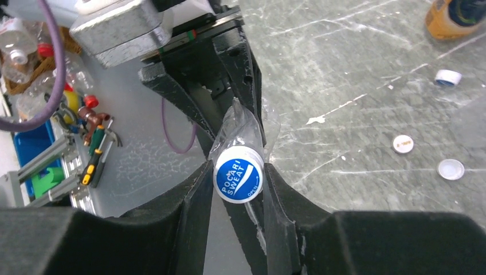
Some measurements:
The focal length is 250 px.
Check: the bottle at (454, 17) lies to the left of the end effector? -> Nope.
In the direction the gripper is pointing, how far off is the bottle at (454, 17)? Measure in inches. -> I'd say 9.8 in.
